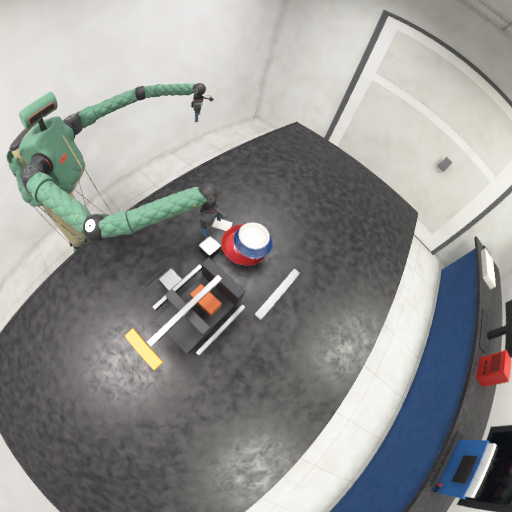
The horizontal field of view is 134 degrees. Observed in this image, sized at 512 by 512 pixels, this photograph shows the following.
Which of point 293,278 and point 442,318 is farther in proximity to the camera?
point 442,318

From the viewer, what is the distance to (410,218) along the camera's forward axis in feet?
4.876

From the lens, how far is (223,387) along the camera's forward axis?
0.740 meters

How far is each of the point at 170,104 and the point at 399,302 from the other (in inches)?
133.84

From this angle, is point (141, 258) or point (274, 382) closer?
point (274, 382)

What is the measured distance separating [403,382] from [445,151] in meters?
2.614

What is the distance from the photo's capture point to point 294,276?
1.014 metres

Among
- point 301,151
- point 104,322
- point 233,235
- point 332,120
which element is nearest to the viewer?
point 104,322

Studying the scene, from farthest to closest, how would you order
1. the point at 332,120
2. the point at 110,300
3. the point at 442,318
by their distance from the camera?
the point at 332,120 > the point at 442,318 > the point at 110,300

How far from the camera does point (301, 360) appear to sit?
0.845 m

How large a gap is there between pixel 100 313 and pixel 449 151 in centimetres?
337.4

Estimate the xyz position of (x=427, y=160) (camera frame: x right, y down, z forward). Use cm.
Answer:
(208.4, -116.0, 191.4)

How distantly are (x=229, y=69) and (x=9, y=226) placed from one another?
3.052 metres

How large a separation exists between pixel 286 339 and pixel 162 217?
0.709 m

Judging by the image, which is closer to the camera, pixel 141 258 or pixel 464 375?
pixel 141 258

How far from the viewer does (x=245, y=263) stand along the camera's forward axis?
0.991 metres

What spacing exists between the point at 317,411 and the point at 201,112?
314.5cm

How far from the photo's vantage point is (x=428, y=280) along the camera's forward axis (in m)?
2.338

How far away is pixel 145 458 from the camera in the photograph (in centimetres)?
51.9

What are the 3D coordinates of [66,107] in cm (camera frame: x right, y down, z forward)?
(-156.1, -122.3, 101.6)

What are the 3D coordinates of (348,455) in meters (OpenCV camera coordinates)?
(0.816, 1.759, 1.239)

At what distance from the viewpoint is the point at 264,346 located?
849 mm

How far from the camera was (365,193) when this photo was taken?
4.835ft
